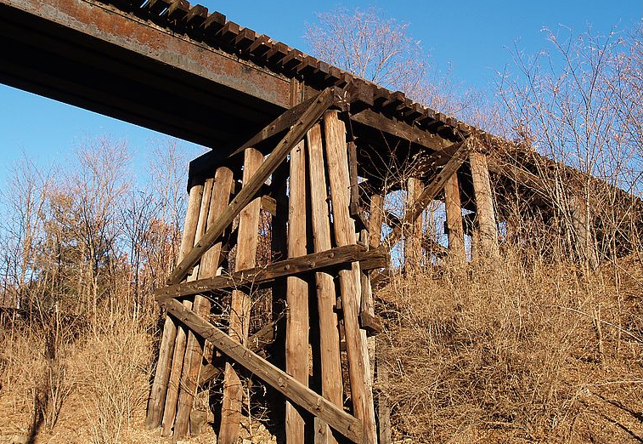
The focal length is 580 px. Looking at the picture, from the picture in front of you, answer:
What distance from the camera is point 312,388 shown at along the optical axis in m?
5.63

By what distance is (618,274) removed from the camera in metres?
6.83

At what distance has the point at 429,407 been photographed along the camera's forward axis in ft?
17.1

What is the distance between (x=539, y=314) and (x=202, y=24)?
4.19m

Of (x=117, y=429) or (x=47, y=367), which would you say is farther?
(x=47, y=367)

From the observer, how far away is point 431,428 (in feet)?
16.7

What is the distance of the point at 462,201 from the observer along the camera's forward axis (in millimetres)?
9847

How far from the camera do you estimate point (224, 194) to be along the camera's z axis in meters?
6.96

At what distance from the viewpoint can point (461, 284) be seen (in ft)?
19.4

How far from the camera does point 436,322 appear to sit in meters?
5.59

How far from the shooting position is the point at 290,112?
6.15 meters

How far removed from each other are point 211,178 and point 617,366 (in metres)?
4.99

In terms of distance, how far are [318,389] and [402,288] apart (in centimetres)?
170

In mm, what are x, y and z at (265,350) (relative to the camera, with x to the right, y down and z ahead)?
(-678, 1549, 7064)

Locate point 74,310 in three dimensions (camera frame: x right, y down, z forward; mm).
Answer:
(-4861, 1726, 11521)

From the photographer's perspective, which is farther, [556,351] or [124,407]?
[124,407]

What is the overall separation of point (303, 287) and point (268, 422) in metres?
1.55

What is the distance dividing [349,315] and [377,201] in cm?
318

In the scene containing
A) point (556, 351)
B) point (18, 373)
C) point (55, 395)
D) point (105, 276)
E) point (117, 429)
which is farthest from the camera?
point (105, 276)

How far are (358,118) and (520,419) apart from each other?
3.55 m

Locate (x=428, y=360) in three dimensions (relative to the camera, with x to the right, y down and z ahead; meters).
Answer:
(1.00, 1.29, 5.41)

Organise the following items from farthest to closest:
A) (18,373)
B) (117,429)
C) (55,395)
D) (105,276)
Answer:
(105,276)
(18,373)
(55,395)
(117,429)

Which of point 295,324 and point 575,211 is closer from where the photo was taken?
point 295,324
